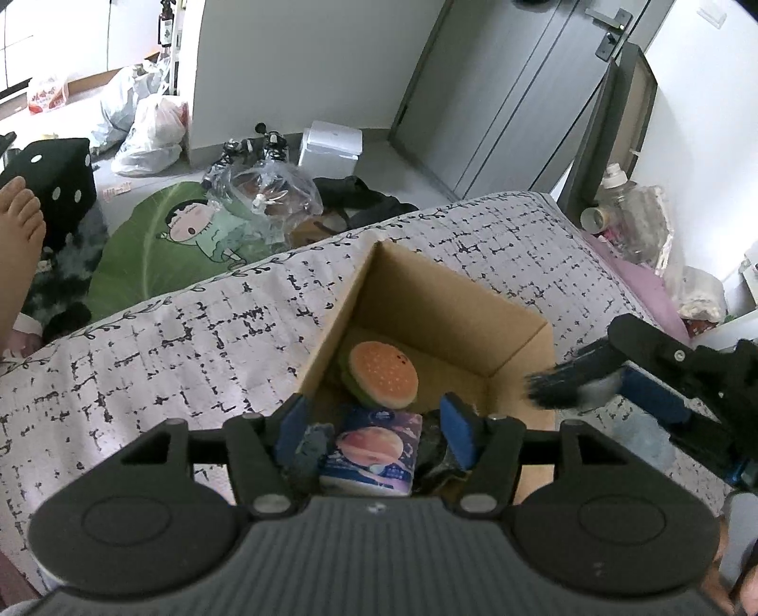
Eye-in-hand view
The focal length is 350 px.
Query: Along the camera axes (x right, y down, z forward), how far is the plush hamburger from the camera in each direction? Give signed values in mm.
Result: (3, 41, 243)
